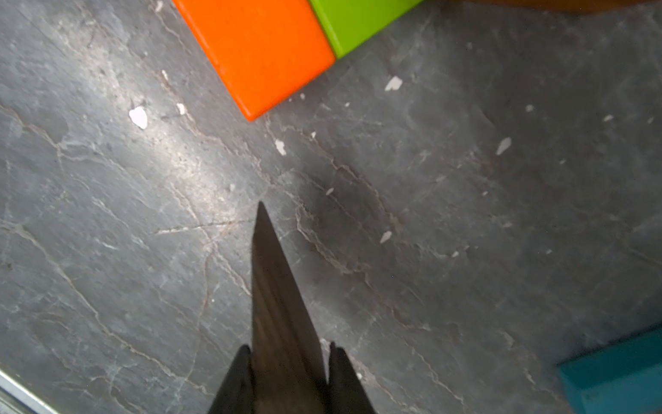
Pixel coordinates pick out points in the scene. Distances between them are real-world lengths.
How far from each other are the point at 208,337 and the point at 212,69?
119mm

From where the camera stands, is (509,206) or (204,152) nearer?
(204,152)

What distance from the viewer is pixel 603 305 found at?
0.156m

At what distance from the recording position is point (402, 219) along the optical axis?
0.129 m

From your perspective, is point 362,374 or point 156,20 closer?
point 156,20

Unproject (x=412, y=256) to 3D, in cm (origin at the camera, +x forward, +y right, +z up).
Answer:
(13.6, 3.6, -2.1)

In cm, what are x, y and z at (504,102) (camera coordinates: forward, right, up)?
(11.5, 6.4, 3.7)

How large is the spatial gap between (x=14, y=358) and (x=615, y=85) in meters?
0.296

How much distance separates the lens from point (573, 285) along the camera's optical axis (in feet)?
0.493

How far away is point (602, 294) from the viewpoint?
154 mm

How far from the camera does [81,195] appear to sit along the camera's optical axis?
0.109 meters

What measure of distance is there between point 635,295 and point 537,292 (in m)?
0.047

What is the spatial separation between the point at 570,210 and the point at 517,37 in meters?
0.073

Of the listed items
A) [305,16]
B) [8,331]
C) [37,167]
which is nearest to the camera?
[305,16]

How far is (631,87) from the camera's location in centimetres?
11.8

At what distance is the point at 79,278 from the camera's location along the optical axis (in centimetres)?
12.3

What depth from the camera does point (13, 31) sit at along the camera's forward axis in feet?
0.282

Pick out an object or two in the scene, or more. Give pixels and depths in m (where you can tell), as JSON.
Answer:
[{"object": "orange brick", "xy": [248, 14], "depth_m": 0.070}, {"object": "dark brown wedge", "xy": [279, 316]}]
